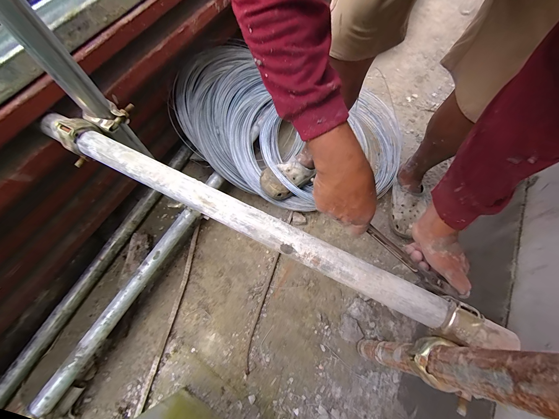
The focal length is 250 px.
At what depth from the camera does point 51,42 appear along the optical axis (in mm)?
376

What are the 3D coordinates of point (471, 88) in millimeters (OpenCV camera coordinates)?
(358, -225, 465)

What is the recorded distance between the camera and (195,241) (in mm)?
851

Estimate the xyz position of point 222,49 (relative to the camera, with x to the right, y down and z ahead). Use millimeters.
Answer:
(-209, -590, 917)

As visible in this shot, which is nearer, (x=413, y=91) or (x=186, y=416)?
(x=186, y=416)

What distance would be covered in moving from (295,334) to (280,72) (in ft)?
2.268

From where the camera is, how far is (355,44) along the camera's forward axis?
0.470m

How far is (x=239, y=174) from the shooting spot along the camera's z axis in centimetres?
82.4

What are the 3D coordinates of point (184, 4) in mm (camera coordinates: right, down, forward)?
(-243, -524, 637)

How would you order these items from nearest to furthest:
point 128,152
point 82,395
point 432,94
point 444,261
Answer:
point 444,261 < point 128,152 < point 82,395 < point 432,94

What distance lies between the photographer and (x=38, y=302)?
732mm

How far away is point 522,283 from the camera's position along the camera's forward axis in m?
0.456

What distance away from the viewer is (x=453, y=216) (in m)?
0.371

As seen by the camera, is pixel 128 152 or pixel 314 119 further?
pixel 128 152

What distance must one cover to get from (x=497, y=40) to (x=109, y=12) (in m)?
0.715

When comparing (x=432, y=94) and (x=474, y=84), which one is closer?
(x=474, y=84)

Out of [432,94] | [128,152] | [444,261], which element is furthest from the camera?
[432,94]

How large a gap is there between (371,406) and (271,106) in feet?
3.281

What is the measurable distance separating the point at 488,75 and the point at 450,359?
0.465 metres

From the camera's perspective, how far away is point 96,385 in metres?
0.688

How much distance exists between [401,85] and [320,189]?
1.171 meters

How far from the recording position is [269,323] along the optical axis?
747 mm

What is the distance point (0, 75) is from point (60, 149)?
6.00 inches
